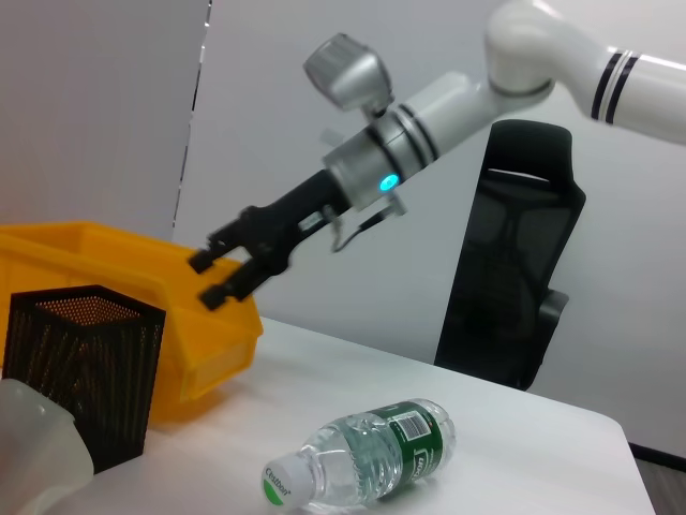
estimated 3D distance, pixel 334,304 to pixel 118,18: 443 mm
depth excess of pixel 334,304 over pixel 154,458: 431 mm
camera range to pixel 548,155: 2246 mm
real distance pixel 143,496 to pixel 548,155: 2073 mm
